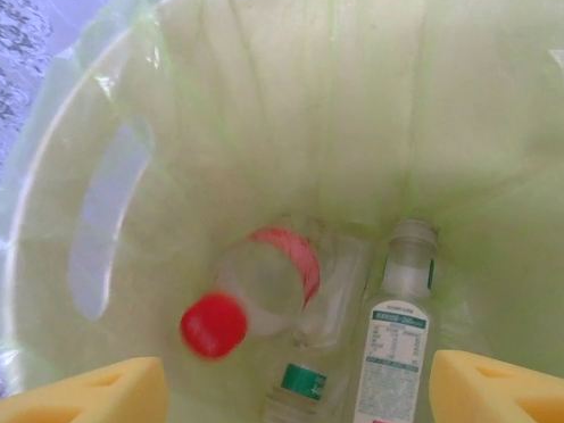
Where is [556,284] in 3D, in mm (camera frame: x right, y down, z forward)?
(170, 45, 269)

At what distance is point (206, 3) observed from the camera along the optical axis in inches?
7.49

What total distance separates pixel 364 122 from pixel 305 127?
0.04 meters

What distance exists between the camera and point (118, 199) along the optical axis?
18.5cm

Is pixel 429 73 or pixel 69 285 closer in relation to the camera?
pixel 69 285

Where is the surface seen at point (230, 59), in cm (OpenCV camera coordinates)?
(-2.5, -7.4, 21.5)

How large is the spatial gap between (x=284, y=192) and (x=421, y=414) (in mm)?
182

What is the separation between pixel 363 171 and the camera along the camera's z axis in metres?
0.33

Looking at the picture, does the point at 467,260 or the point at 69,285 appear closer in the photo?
the point at 69,285

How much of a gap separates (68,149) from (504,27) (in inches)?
7.89

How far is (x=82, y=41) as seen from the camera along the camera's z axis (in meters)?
0.17

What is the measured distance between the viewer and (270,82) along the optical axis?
0.24m

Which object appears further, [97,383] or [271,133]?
[271,133]

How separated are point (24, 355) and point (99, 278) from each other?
0.05 meters

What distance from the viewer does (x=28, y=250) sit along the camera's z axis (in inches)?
5.41

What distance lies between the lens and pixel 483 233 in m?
0.32

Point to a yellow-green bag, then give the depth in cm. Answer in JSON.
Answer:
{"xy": [303, 69], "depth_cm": 24.5}

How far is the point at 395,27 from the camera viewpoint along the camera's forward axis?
0.23 metres

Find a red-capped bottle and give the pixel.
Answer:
[251,291]
